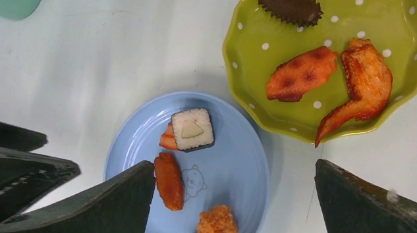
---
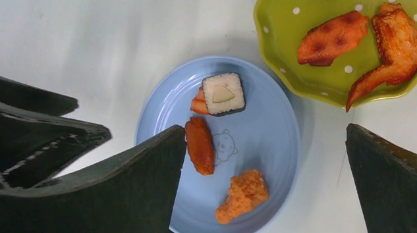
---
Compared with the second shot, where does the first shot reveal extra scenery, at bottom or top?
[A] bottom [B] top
[B] top
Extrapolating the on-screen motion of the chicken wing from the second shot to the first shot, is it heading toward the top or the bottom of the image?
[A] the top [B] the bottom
[B] the bottom
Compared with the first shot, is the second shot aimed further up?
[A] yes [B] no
[B] no
